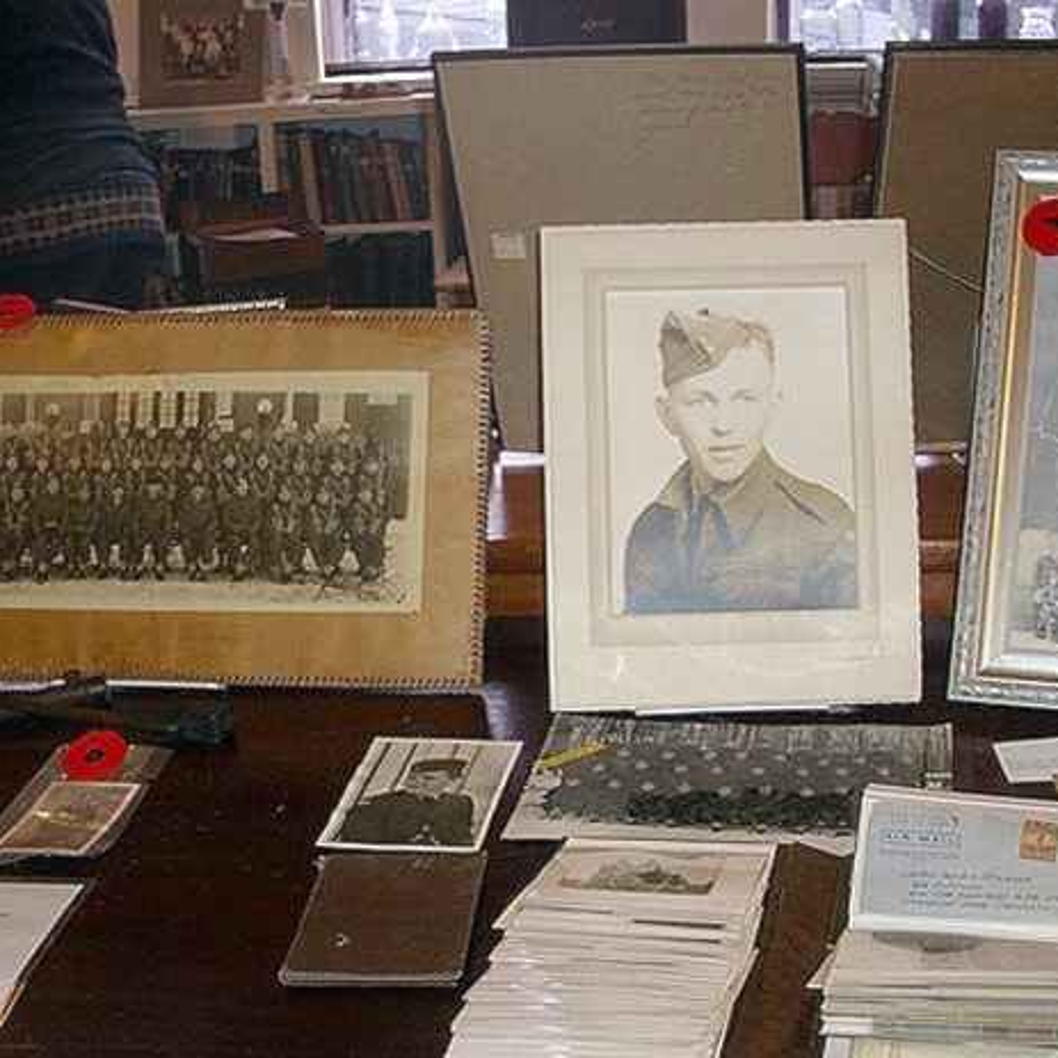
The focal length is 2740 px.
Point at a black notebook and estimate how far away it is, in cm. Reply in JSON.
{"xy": [387, 922], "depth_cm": 159.7}
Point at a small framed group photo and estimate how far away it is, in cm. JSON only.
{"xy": [167, 499], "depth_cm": 188.0}
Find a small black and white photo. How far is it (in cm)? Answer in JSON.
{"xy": [165, 492], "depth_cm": 188.1}
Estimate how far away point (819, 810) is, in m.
1.699
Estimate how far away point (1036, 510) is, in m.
1.788
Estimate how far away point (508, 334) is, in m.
2.220
